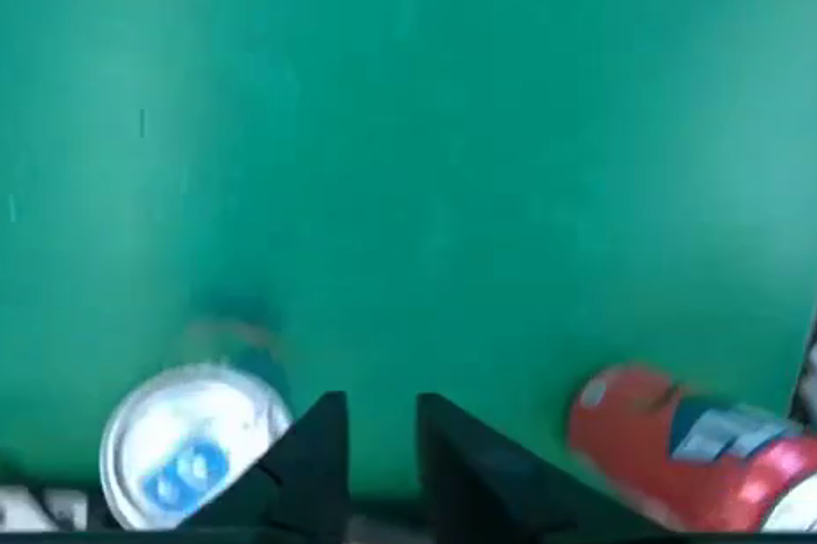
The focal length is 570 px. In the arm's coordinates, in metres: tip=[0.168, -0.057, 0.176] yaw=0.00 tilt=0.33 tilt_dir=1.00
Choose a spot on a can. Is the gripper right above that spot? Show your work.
Can: pixel (713, 463)
Spot straight below the gripper: (286, 332)
Gap right in the picture ≈ 0.157 m
Gap up in the picture ≈ -0.045 m
Picture right, in the arm's axes = (cos(yaw), sin(yaw)) = (cos(0.00), sin(0.00)) = (1.000, 0.000)
Picture up, in the arm's axes = (-sin(yaw), cos(yaw)) = (0.000, 1.000)
Move = gap right × picture right + gap up × picture up = 0.157 × (1.000, 0.000) + (-0.045) × (0.000, 1.000) = (0.157, -0.045) m
Target = tip + move = (0.168, -0.057) + (0.157, -0.045) = (0.325, -0.102) m
Distance to move = √(0.157² + (-0.045)²) = 0.163 m
Lined up (within 0.02 m)? 0.163 ≥ 0.02, so no
